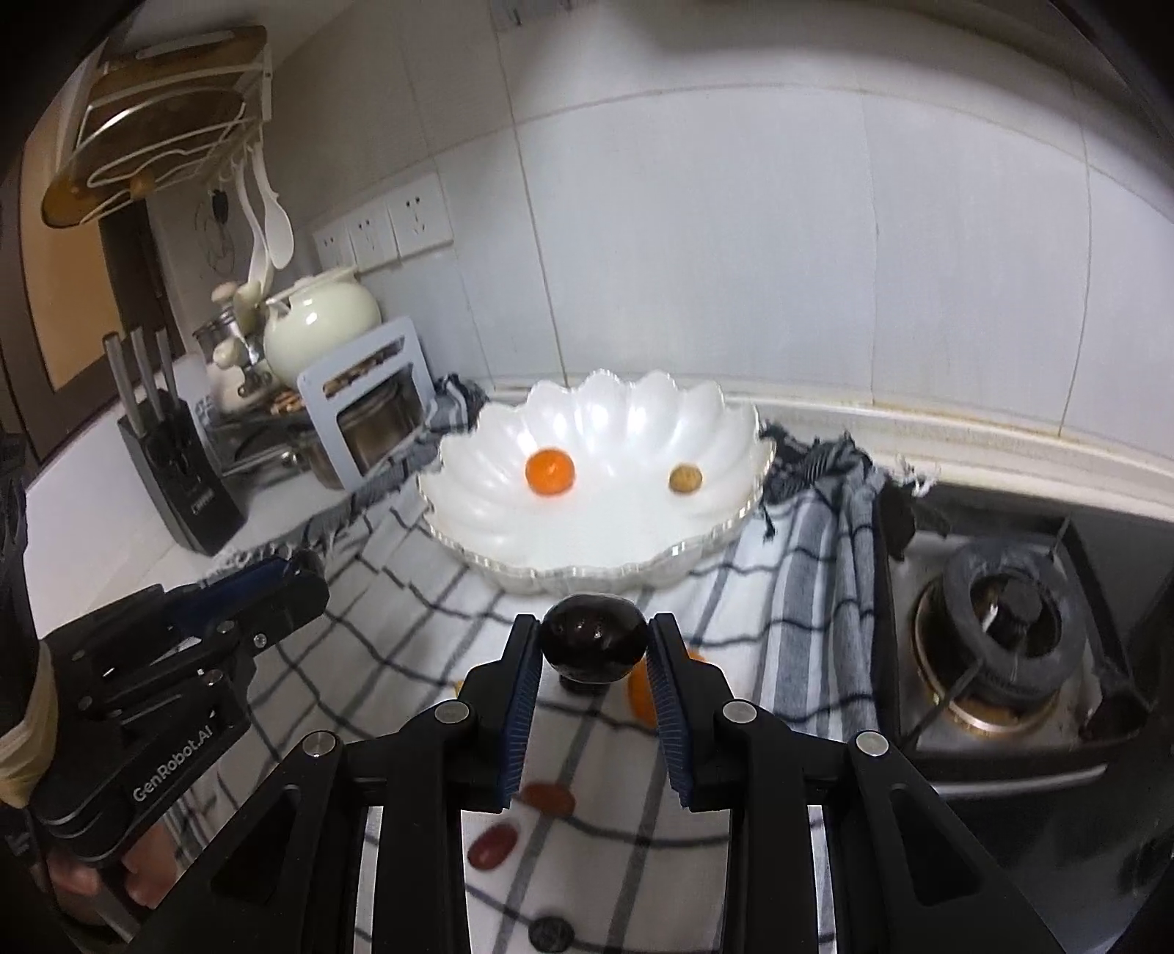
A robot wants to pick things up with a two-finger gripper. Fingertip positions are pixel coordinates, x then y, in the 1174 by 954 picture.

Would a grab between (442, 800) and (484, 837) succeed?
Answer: No

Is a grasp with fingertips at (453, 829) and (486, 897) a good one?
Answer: No

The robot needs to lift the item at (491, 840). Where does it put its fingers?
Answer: [[473, 826], [522, 874]]

